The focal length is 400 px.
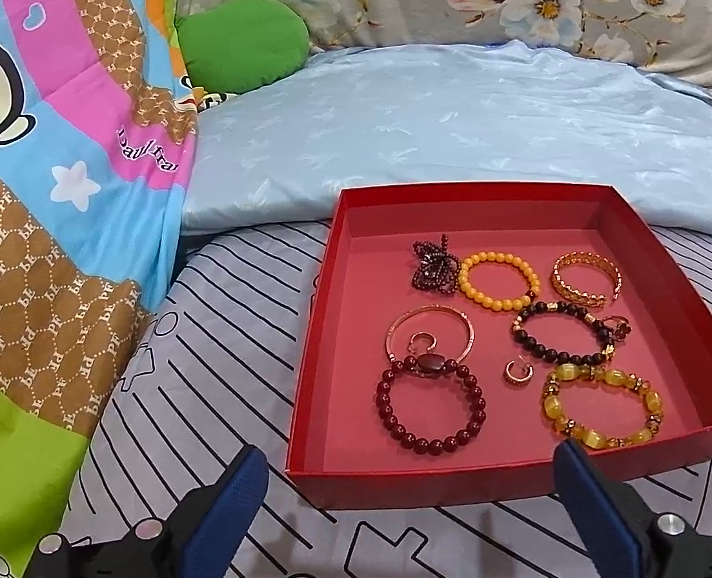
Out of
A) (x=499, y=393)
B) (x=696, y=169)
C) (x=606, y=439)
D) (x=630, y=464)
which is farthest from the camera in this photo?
(x=696, y=169)

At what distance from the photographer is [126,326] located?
30.4 centimetres

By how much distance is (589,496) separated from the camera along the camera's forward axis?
0.069 m

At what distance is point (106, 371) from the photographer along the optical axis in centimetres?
27.5

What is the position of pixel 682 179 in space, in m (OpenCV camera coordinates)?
(0.366, -0.141, 0.330)

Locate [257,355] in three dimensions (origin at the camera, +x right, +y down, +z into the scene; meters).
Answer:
(-0.068, 0.044, 0.264)

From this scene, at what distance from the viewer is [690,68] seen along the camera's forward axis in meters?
0.677

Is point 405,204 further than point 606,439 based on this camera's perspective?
Yes

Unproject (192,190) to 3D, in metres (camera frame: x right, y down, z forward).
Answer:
(-0.182, -0.111, 0.405)

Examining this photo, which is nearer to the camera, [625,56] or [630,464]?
[630,464]

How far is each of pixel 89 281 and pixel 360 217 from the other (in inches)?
10.37

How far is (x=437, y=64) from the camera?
0.769m

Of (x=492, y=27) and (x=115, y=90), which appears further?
(x=492, y=27)

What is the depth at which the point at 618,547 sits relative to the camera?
51 mm

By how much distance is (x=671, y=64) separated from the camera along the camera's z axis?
2.315ft

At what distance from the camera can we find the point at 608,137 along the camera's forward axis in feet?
1.354

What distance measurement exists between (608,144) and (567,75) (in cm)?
44.2

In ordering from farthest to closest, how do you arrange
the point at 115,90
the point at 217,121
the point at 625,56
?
1. the point at 625,56
2. the point at 217,121
3. the point at 115,90

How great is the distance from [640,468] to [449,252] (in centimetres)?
21.7

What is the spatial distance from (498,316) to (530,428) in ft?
0.285

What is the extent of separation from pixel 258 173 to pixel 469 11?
2.681 ft

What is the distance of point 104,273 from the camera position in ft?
1.071

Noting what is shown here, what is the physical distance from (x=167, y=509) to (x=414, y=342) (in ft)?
0.609
